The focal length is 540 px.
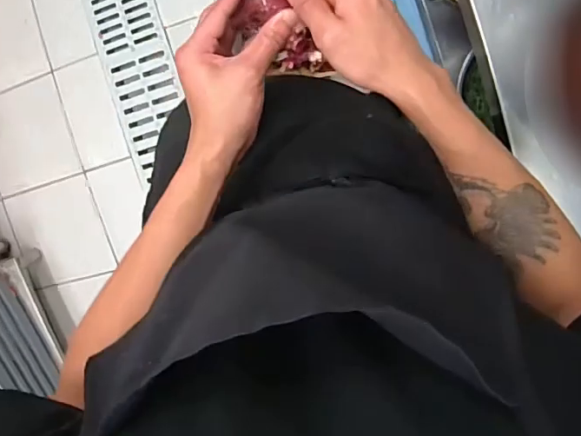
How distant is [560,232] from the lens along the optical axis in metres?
0.376

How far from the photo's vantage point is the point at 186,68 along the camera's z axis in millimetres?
395

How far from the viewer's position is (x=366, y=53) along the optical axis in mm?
364

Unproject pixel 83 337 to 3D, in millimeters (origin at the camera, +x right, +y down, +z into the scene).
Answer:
(-158, 96, 389)

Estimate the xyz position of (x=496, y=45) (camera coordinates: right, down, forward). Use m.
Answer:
(0.233, -0.184, 0.544)

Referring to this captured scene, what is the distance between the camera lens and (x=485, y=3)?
53.3 cm

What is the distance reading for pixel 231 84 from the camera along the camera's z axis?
38.9 cm

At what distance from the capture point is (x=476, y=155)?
37.7 centimetres

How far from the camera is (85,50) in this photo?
1.352 metres

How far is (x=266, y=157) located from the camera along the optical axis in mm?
514

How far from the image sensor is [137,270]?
40.0 centimetres
